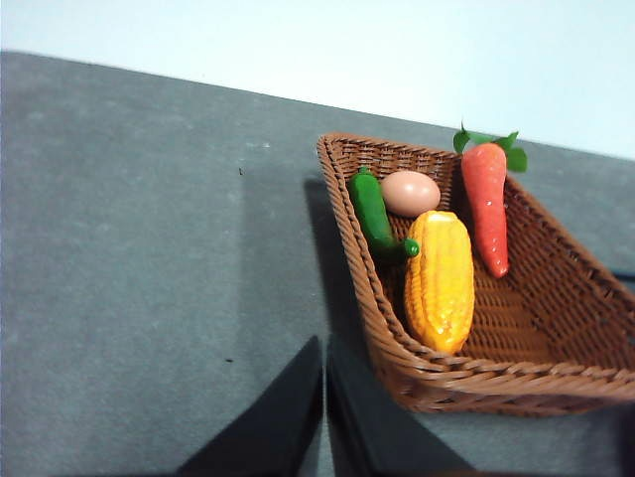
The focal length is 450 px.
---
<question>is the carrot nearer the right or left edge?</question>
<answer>Right.</answer>
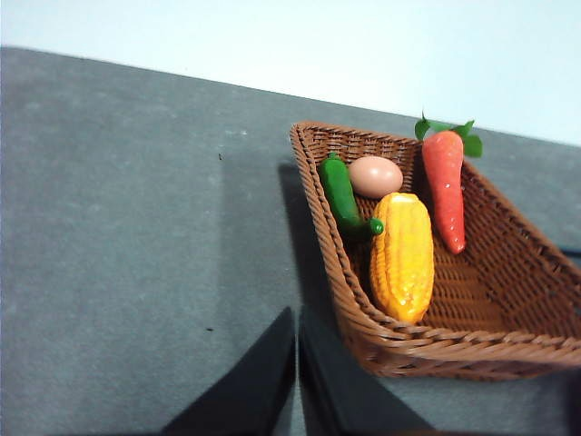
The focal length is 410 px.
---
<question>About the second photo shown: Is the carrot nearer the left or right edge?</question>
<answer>Right.</answer>
